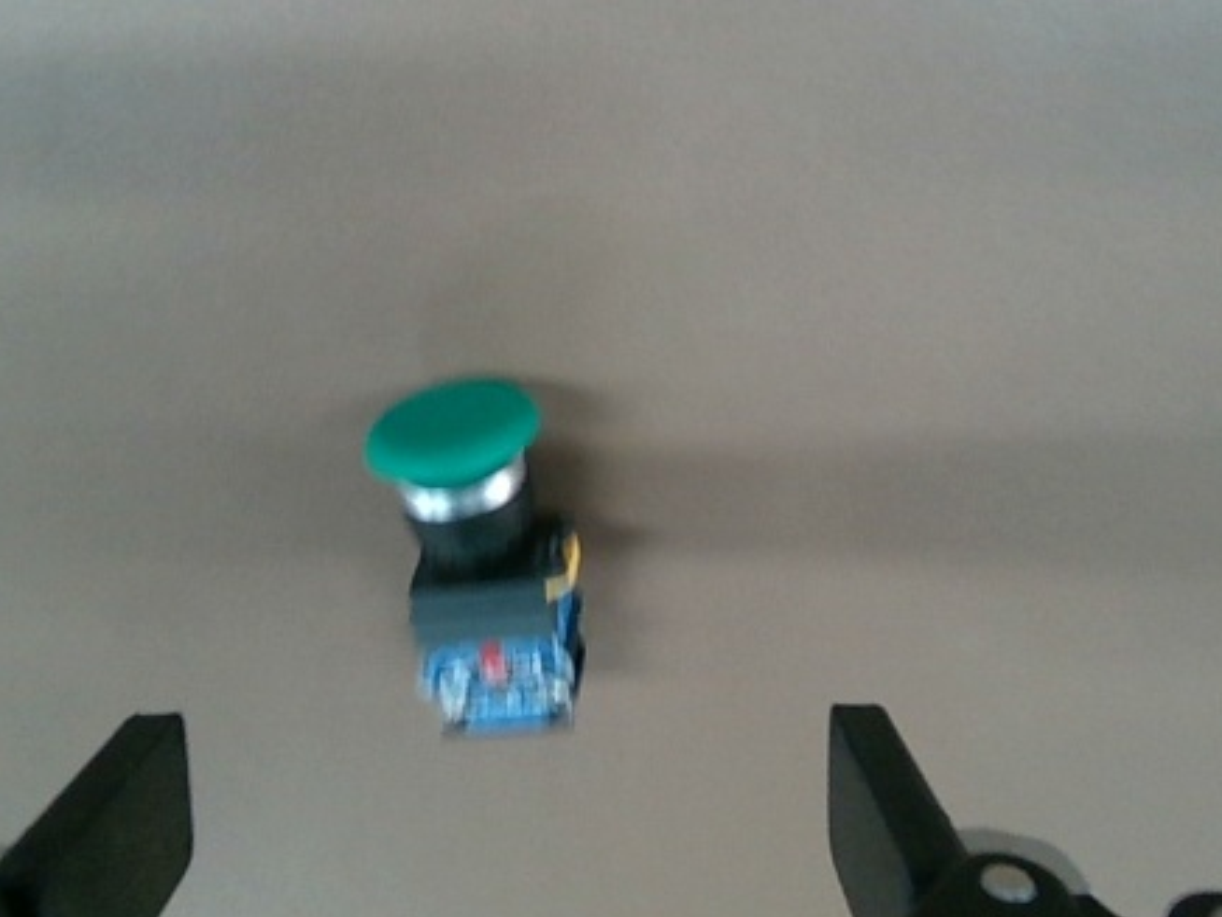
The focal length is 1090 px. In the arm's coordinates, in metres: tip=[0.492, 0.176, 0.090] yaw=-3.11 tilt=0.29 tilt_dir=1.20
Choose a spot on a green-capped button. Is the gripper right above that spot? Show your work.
Green-capped button: pixel (447, 436)
Spot straight below the gripper: (585, 446)
Error right in the picture ≈ -0.027 m
Error up in the picture ≈ 0.012 m
Picture right, in the arm's axes = (cos(yaw), sin(yaw)) = (cos(-3.11), sin(-3.11)) = (-1.000, -0.032)
Picture up, in the arm's axes = (-sin(yaw), cos(yaw)) = (0.032, -1.000)
Move = error right × picture right + error up × picture up = -0.027 × (-1.000, -0.032) + 0.012 × (0.032, -1.000) = (0.027, -0.011) m
Goal = tip + move = (0.492, 0.176) + (0.027, -0.011) = (0.519, 0.165) m
Length of the move = √(0.027² + (-0.011)²) = 0.029 m
Lined up (within 0.02 m)? 0.029 ≥ 0.02, so no
